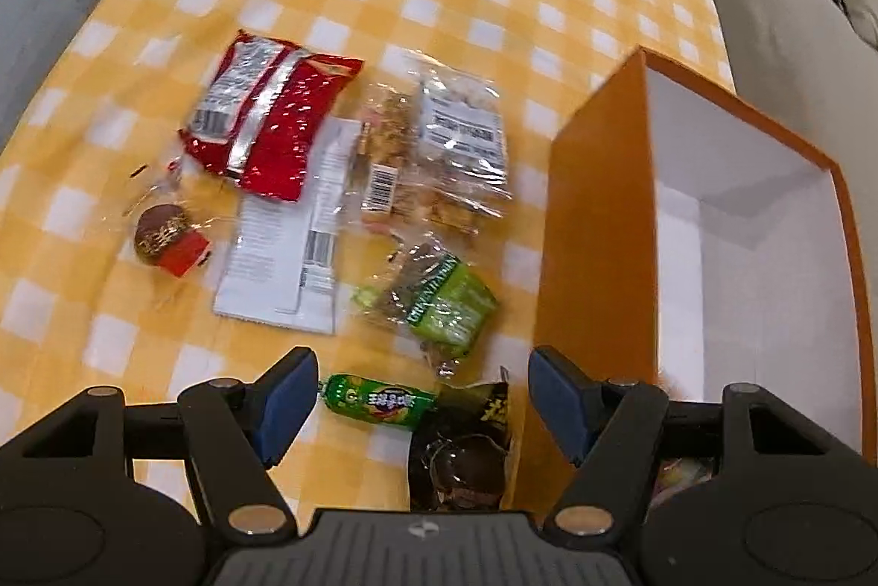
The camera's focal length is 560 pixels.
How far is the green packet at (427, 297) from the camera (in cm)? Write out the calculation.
Actual size: about 5.9 cm
Opposite edges: (393, 267), (475, 340)
Size in pixels = sqrt((475 - 393)^2 + (340 - 267)^2) = 110 px
Distance = focal length * actual size / size in pixels = 560 * 5.9 / 110 = 30.0 cm
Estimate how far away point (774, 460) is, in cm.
6.5
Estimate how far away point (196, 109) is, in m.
0.307
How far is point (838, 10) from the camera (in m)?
0.808
